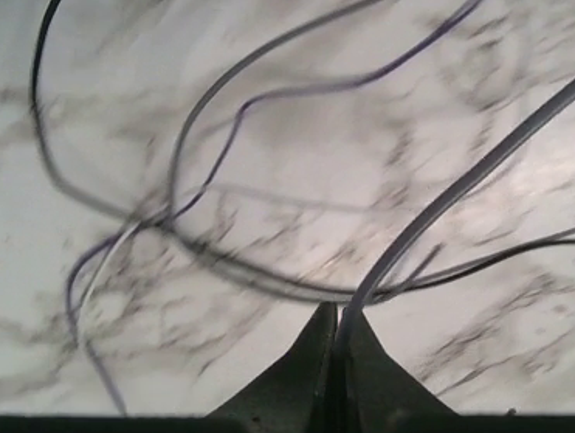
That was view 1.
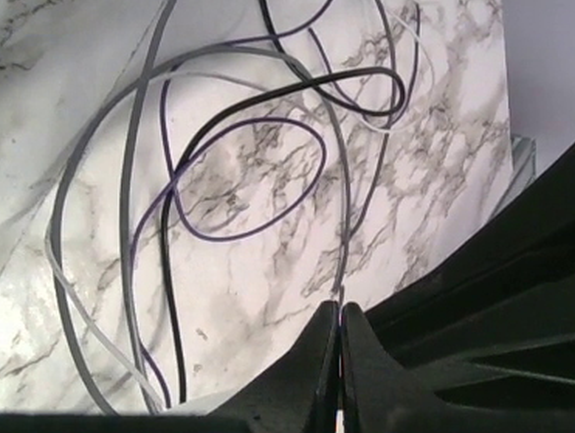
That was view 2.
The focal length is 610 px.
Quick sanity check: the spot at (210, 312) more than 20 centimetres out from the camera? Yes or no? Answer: Yes.
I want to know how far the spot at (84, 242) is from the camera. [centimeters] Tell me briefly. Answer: Approximately 21.2 centimetres.
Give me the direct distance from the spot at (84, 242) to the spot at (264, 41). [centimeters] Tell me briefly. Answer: ~12.1 centimetres
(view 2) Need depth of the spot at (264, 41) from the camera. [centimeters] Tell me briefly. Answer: Around 27.3 centimetres.
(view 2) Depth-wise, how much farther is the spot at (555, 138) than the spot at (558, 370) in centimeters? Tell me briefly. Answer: Approximately 49.0 centimetres.
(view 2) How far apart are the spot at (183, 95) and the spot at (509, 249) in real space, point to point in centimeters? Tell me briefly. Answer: 14.4 centimetres
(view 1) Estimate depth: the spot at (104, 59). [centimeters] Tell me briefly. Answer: Looks like 23.2 centimetres.
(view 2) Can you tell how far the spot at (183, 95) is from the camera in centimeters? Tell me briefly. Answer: The spot at (183, 95) sits about 24.0 centimetres away.
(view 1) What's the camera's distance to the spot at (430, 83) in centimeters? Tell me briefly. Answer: I'd estimate 23.7 centimetres.
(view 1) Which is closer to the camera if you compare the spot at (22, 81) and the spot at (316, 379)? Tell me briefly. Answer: Going with the spot at (316, 379).
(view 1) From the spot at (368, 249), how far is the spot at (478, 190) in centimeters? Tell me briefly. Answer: About 5.4 centimetres apart.
